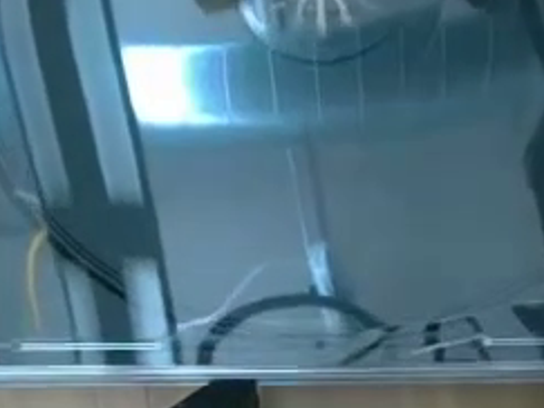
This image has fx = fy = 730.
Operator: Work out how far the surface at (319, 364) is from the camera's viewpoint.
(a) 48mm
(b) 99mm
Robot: (b) 99mm
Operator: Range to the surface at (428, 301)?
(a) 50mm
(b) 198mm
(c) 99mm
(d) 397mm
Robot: (c) 99mm
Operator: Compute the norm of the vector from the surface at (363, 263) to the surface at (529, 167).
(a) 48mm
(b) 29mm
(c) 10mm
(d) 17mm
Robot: (b) 29mm
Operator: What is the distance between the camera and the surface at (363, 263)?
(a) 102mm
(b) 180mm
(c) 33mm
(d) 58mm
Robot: (a) 102mm
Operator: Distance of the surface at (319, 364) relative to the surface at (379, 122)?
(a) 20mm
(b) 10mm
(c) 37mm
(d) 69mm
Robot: (c) 37mm
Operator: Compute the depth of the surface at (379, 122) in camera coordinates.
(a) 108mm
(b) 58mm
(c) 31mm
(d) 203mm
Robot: (a) 108mm
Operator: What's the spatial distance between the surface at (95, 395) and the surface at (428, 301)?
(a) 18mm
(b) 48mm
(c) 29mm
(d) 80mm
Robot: (b) 48mm
